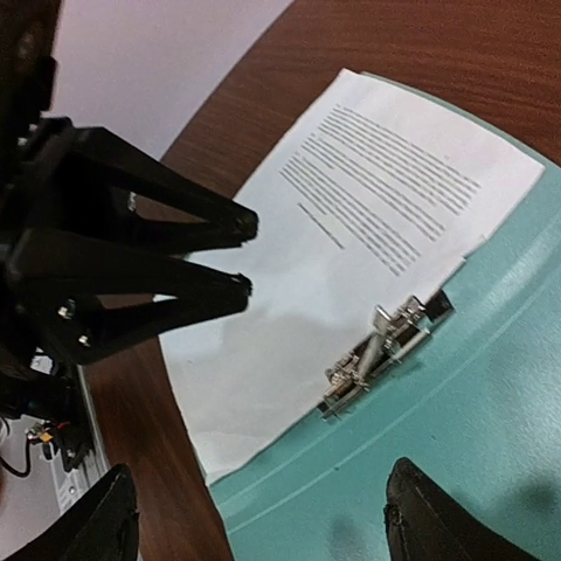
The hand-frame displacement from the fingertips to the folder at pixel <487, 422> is 11.2 centimetres to the right, 4.5 centimetres down and 5.7 centimetres forward.
